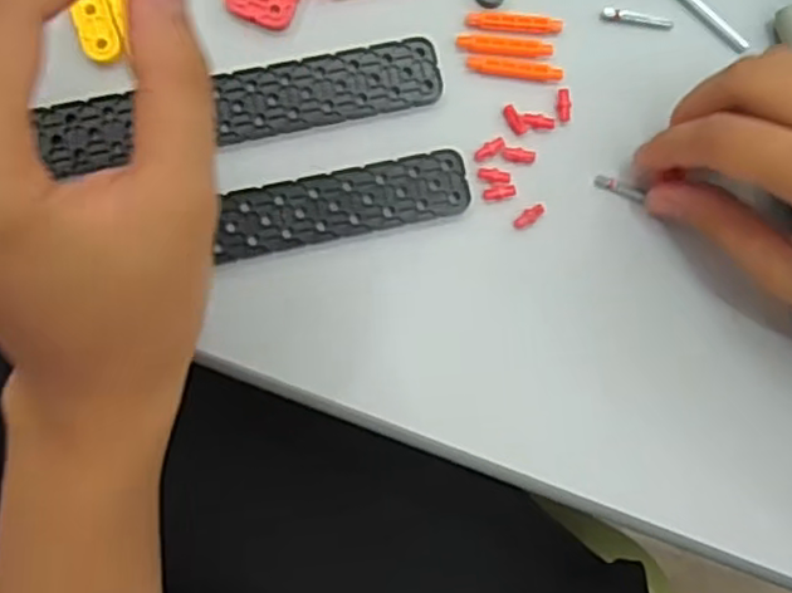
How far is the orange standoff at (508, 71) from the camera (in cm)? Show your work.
Edges: (465, 63), (563, 76)
True span ≈ 3.9 cm
Apparent span = √((563 - 465)² + (76 - 63)²) = 99 px
Focal length ≈ 820 px
Depth = focal length × true span / apparent span = 820 × 3.9 / 99 = 32.3 cm
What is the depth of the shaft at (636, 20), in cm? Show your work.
Edges: (600, 13), (673, 25)
True span ≈ 3.0 cm
Apparent span = √((673 - 600)² + (25 - 13)²) = 74 px
Depth = focal length × true span / apparent span = 820 × 3.0 / 74 = 33.2 cm
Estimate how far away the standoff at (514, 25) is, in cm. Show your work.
Edges: (464, 18), (563, 27)
True span ≈ 3.8 cm
Apparent span = √((563 - 464)² + (27 - 18)²) = 99 px
Depth = focal length × true span / apparent span = 820 × 3.8 / 99 = 31.5 cm
